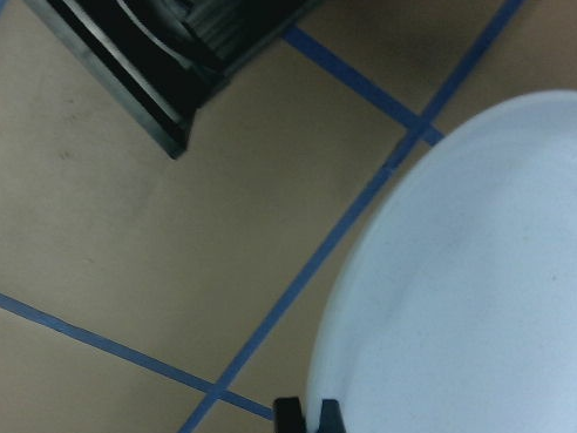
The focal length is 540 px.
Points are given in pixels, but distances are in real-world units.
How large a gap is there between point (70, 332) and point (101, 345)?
2.2 centimetres

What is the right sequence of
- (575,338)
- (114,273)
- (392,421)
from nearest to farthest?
(392,421) → (575,338) → (114,273)

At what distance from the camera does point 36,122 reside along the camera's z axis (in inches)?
12.13

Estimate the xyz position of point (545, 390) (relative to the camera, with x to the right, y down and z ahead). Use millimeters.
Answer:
(97, 66, 207)

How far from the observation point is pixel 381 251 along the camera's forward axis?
187mm

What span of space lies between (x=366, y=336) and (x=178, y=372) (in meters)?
0.243

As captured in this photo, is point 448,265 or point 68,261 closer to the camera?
point 448,265

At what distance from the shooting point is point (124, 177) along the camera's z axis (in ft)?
1.083

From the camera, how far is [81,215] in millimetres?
336

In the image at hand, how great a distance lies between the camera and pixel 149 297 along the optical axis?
0.366 meters

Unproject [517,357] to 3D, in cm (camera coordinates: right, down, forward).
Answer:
(8.4, 5.2, 20.2)

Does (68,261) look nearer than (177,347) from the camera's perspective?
Yes

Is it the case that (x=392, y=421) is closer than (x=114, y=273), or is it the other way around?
(x=392, y=421)

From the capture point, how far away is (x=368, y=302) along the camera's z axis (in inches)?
7.27

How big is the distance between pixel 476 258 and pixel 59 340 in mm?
283

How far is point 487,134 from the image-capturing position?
0.628 ft

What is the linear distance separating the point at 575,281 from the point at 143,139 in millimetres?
237

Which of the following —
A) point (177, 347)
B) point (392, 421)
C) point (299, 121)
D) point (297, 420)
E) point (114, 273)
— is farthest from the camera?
point (177, 347)

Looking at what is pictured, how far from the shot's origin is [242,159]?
0.334 metres

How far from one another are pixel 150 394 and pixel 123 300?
0.076 metres

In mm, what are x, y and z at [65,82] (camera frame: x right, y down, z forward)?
(-125, -75, 301)

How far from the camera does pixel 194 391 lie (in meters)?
0.394

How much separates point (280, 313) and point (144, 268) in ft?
0.322
